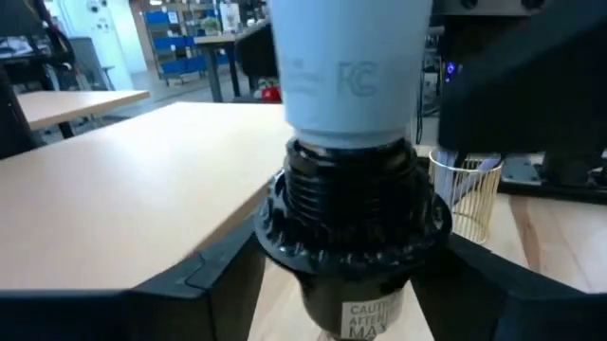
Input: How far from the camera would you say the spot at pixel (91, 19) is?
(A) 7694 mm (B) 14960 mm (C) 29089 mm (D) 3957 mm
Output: (D) 3957 mm
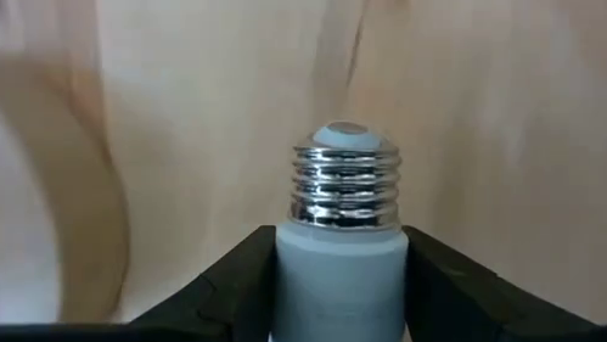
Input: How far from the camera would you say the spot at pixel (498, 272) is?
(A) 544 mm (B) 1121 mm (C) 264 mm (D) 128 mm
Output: (D) 128 mm
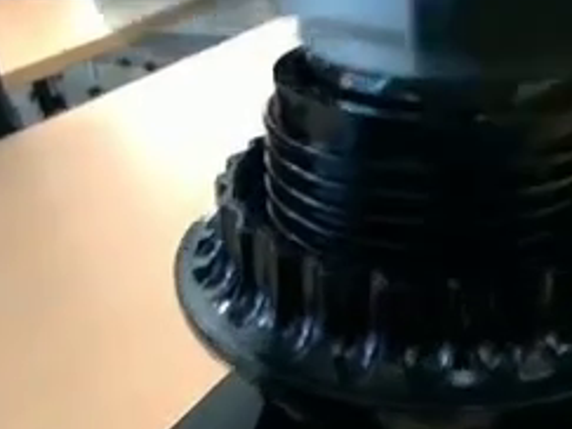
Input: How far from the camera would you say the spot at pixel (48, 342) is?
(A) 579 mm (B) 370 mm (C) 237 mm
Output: (A) 579 mm
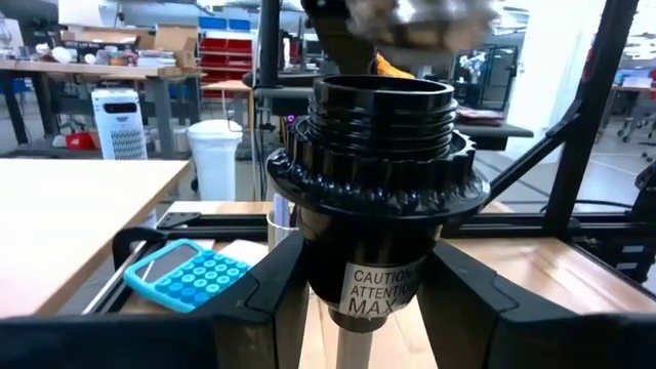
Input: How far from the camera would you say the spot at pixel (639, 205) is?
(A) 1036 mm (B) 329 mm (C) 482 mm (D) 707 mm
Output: (D) 707 mm
